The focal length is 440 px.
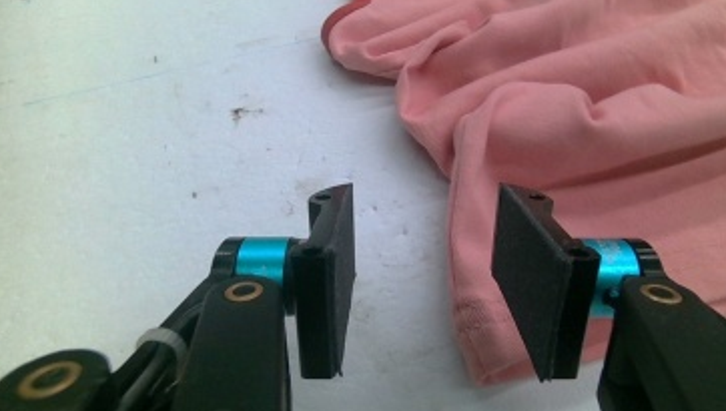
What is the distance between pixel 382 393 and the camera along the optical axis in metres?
0.114

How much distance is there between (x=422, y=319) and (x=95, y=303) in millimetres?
97

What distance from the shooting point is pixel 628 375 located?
66 millimetres

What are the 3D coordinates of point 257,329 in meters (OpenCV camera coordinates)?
(-0.015, 0.018, 0.063)

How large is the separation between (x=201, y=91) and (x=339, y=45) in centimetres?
6.3

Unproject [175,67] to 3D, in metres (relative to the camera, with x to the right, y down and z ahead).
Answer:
(-0.085, -0.063, 0.203)

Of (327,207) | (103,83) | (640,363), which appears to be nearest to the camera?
(640,363)

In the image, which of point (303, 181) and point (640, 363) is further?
point (303, 181)

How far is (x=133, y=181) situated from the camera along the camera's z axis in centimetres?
16.1

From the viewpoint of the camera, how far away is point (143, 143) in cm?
17.3

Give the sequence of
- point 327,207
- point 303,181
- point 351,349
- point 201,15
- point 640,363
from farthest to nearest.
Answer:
1. point 201,15
2. point 303,181
3. point 351,349
4. point 327,207
5. point 640,363

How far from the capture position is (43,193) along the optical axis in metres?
0.159

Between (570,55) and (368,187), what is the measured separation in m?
0.100

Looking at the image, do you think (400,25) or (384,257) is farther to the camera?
(400,25)

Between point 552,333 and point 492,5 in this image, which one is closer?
point 552,333

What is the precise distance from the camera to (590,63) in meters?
0.170

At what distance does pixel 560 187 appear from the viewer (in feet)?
0.480

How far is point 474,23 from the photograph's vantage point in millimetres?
196

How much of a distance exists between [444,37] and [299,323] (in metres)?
0.145

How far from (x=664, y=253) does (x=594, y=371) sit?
0.057 meters

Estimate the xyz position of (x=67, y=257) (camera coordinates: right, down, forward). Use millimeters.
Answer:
(-93, 17, 142)

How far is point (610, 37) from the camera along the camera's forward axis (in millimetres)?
180

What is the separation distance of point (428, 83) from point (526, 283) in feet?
0.378
